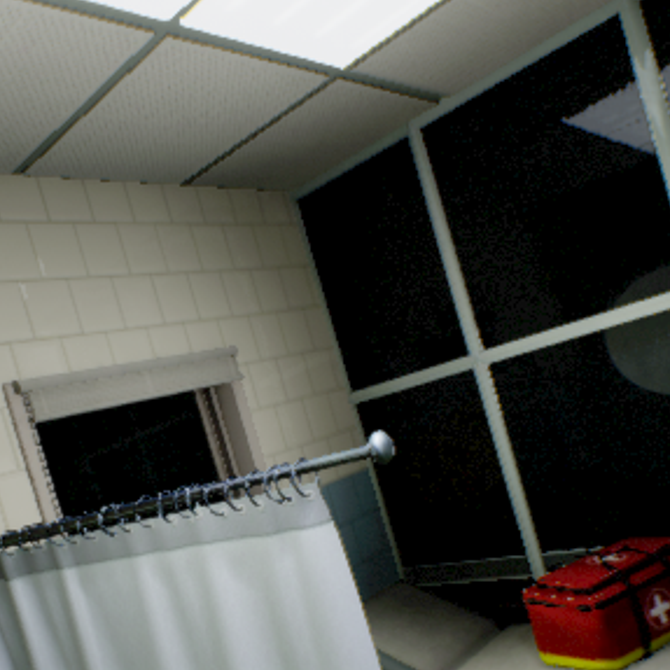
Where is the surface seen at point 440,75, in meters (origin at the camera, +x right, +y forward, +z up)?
(0.41, 3.85, 1.12)

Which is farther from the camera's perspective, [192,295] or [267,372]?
[267,372]

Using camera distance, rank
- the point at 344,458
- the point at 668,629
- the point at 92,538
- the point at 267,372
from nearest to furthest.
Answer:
the point at 344,458 < the point at 92,538 < the point at 668,629 < the point at 267,372

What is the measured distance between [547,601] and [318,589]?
2121 mm

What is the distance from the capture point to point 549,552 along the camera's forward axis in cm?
404

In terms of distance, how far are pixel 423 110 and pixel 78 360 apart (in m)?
2.21

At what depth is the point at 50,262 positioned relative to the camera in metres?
3.11

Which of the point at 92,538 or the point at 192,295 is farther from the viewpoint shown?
the point at 192,295

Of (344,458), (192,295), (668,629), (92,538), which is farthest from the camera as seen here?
(192,295)

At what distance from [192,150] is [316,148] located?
0.80m

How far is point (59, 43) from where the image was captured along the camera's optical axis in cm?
238

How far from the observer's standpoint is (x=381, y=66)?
350 cm

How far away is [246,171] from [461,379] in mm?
1569

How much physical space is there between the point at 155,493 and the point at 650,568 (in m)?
2.07

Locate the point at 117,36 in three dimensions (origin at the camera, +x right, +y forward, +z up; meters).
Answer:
(-0.70, 2.48, 0.92)

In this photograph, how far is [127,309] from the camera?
3.38 m

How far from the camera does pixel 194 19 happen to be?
2577 millimetres

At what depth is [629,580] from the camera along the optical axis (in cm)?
305

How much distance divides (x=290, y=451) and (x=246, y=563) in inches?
108

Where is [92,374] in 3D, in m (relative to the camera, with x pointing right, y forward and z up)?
(-1.01, 3.00, -0.16)

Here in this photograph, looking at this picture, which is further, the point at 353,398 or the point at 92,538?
the point at 353,398

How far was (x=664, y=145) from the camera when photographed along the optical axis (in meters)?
3.70

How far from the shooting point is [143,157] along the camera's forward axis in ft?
11.2
